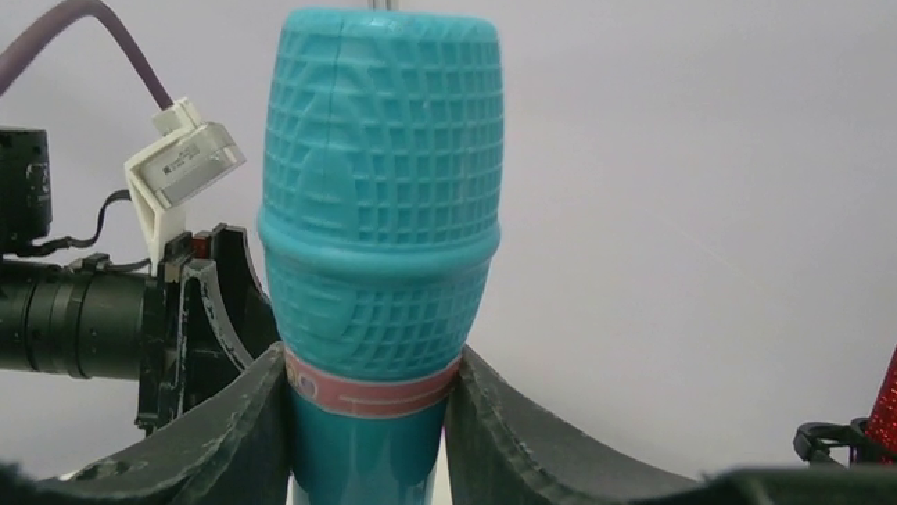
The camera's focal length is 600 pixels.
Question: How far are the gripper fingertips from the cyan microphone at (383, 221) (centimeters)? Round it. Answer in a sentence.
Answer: The cyan microphone at (383, 221) is located 7 centimeters from the end effector's fingertips.

